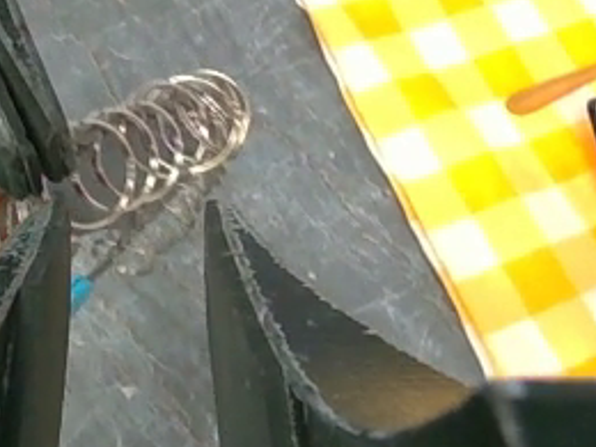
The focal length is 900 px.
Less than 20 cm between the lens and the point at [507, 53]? no
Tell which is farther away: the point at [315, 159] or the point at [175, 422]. the point at [315, 159]
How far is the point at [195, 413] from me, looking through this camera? approx. 37.9 cm
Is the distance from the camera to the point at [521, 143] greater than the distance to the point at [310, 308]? yes
